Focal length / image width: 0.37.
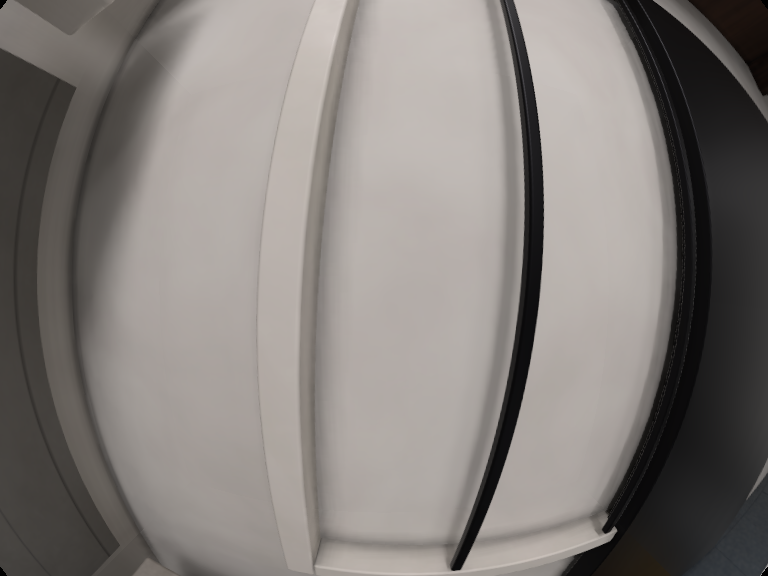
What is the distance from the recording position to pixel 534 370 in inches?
13.45

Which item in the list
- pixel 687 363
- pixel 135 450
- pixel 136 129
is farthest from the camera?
pixel 135 450

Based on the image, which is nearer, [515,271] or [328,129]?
[328,129]

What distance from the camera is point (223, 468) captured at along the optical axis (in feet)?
1.191

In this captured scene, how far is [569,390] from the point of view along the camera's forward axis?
1.124 ft

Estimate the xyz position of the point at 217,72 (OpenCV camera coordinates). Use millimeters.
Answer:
(-279, -361, 324)

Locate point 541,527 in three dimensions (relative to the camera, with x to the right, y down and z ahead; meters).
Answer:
(0.310, 0.472, 0.360)

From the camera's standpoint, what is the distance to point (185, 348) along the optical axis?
0.351 m

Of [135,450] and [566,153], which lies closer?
[566,153]

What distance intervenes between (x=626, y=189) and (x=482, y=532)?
25.07 inches

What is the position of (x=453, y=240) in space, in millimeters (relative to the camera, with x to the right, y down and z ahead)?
(84, -57, 334)

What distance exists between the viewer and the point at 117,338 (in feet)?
1.166

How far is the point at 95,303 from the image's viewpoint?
13.91 inches

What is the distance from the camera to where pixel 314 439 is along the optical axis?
0.349 metres

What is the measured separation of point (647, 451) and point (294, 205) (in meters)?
0.638

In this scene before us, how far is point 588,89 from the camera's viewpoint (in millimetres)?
312

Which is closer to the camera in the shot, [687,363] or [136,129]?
[687,363]

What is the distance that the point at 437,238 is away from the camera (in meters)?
0.335

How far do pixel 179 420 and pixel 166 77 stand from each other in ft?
2.069

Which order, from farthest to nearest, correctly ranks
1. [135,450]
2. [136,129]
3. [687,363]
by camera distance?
[135,450] → [136,129] → [687,363]

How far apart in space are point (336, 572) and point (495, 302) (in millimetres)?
500

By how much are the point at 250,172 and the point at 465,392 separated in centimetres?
40.8

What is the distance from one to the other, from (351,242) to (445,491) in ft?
1.285
